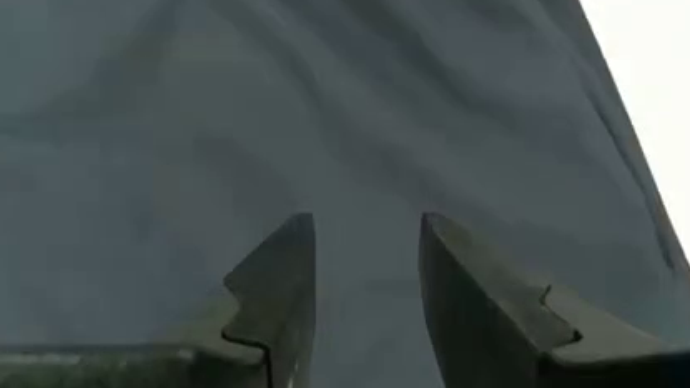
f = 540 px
What's the range from the camera to the grey-black fabric seen at x=278, y=62?
The camera is 23.3 centimeters from the grey-black fabric seen at x=278, y=62.
Figure out whether the grey-black fabric seen at x=278, y=62 lies left or right of the hand.
For the grey-black fabric seen at x=278, y=62, it's left.
How far is the grey-black fabric seen at x=278, y=62 displaced vertically from the end effector's aim, in the end effector frame?
0.8 centimeters up in the tool frame.
